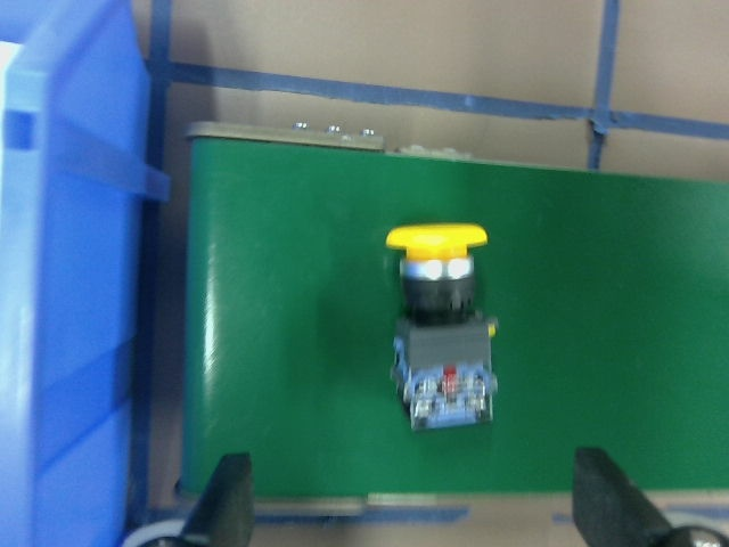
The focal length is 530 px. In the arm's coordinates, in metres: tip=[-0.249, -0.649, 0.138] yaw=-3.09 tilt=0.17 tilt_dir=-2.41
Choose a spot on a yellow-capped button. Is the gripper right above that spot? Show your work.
Yellow-capped button: at (426, 242)
Spot straight below the gripper: (377, 409)
Error right in the image ≈ 0.021 m
Error up in the image ≈ 0.070 m
Image right, in the arm's axes = (cos(yaw), sin(yaw)) = (cos(-3.09), sin(-3.09)) = (-0.999, -0.052)
Image up, in the arm's axes = (-sin(yaw), cos(yaw)) = (0.052, -0.999)
Move = error right × image right + error up × image up = 0.021 × (-0.999, -0.052) + 0.070 × (0.052, -0.999) = (-0.017, -0.071) m
Goal = tip + move = (-0.249, -0.649) + (-0.017, -0.071) = (-0.266, -0.720) m
Distance to move = √((-0.017)² + (-0.071)²) = 0.073 m
Lined up (within 0.02 m)? 0.073 ≥ 0.02, so no
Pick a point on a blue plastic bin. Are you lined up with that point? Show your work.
Blue plastic bin: at (72, 162)
Spot straight below the gripper: (377, 409)
Error right in the image ≈ -0.098 m
Error up in the image ≈ 0.094 m
Image right, in the arm's axes = (cos(yaw), sin(yaw)) = (cos(-3.09), sin(-3.09)) = (-0.999, -0.052)
Image up, in the arm's axes = (-sin(yaw), cos(yaw)) = (0.052, -0.999)
Move = error right × image right + error up × image up = -0.098 × (-0.999, -0.052) + 0.094 × (0.052, -0.999) = (0.103, -0.089) m
Goal = tip + move = (-0.249, -0.649) + (0.103, -0.089) = (-0.146, -0.738) m
Distance to move = √(0.103² + (-0.089)²) = 0.136 m
Lined up (within 0.02 m)? 0.136 ≥ 0.02, so no
